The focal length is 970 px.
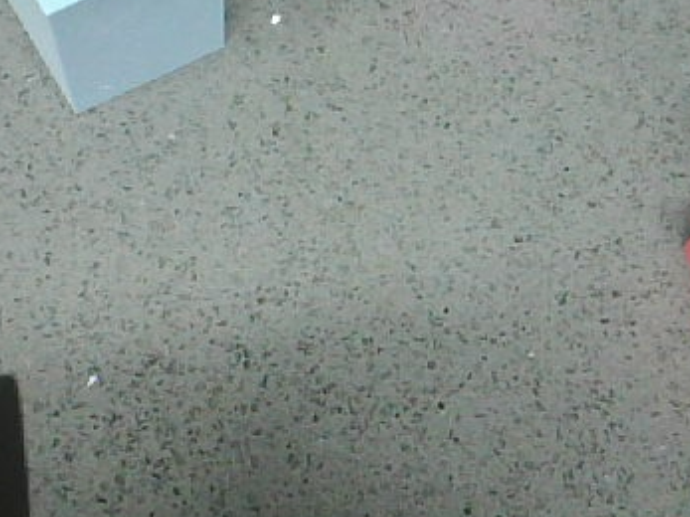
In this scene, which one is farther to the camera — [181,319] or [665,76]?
[665,76]

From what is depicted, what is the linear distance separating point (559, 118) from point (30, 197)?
0.628 feet

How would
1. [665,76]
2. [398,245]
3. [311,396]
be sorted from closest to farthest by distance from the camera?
[311,396], [398,245], [665,76]

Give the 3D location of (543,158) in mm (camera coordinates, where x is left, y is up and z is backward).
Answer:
(-73, 37, -355)

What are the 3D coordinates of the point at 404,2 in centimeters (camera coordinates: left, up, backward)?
(-2.3, 9.9, -37.3)

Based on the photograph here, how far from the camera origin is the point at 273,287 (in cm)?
32.8

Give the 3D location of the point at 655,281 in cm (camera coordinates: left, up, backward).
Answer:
(-10.9, -0.8, -34.2)

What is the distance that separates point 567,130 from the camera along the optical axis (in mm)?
360

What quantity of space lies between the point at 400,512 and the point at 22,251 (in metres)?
0.15

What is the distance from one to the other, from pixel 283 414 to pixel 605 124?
0.532 ft

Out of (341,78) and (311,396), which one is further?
(341,78)

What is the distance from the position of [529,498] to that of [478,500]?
0.02 metres

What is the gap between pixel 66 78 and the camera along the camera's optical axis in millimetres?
321

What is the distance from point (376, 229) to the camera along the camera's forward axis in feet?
1.11

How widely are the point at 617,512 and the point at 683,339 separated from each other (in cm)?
6.5

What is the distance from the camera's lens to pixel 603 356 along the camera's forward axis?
1.085ft

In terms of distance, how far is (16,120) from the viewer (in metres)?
0.34

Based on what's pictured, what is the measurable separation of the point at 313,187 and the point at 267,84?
0.04m

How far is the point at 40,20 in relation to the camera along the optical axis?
305 millimetres

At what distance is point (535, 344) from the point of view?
33.0cm

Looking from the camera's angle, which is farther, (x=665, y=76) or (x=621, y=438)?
(x=665, y=76)

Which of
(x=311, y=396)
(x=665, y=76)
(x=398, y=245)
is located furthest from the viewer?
(x=665, y=76)

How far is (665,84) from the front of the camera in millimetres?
372
